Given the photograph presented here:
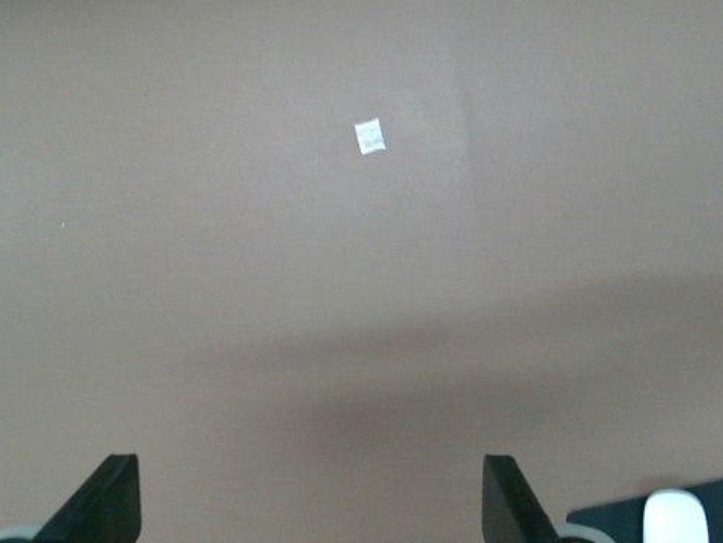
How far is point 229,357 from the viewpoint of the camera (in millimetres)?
598

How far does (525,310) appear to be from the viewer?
0.574m

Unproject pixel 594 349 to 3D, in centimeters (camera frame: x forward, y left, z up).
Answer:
(57.4, -22.7, -7.6)

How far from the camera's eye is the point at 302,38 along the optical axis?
559 millimetres

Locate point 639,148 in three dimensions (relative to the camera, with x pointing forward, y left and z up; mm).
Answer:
(552, -264, 117)

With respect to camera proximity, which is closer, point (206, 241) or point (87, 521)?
point (87, 521)

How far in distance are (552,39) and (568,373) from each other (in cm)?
32.2

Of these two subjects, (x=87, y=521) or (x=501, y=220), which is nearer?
(x=87, y=521)

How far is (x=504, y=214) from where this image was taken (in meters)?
0.566

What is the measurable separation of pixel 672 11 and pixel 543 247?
249 millimetres

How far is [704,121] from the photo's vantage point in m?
0.545

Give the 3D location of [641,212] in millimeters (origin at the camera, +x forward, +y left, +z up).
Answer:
(558, -267, 56)

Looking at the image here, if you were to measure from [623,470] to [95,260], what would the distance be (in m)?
0.572

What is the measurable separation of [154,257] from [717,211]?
55.3 cm

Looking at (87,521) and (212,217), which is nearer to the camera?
(87,521)

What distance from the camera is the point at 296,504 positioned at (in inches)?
24.01

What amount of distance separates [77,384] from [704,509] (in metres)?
0.643

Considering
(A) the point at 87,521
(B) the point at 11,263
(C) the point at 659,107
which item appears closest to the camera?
(A) the point at 87,521

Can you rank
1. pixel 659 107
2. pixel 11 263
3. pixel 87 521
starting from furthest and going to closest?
pixel 11 263, pixel 659 107, pixel 87 521

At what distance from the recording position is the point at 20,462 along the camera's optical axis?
24.59 inches

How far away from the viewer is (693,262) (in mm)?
560

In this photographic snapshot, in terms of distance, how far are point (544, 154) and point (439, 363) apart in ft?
0.746

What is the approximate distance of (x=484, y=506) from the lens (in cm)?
15.0
